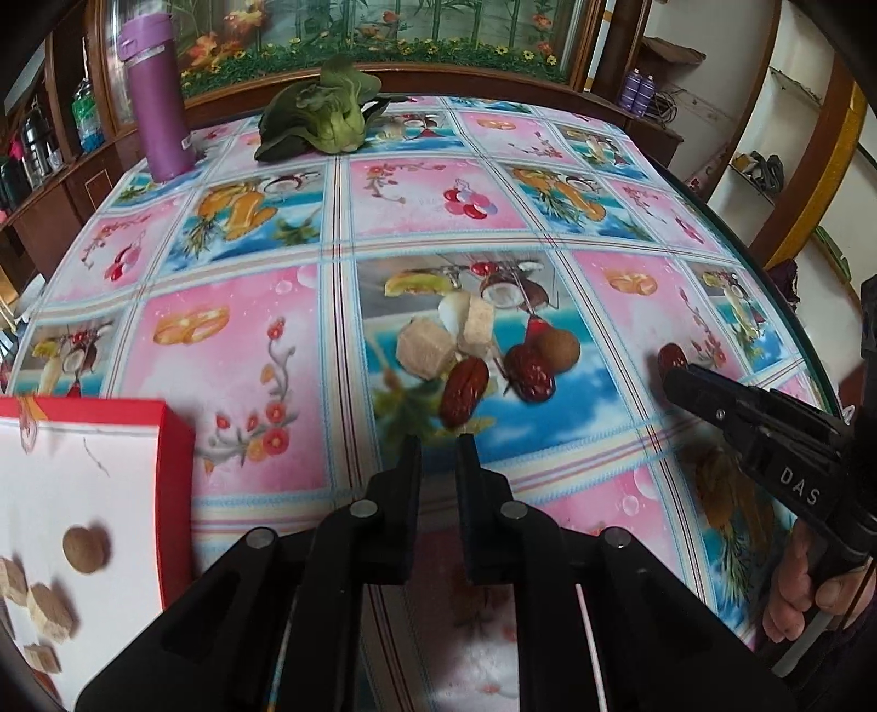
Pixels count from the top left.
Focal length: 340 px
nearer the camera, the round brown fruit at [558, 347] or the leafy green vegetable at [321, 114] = round brown fruit
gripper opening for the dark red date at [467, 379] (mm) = 15
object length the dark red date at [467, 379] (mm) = 32
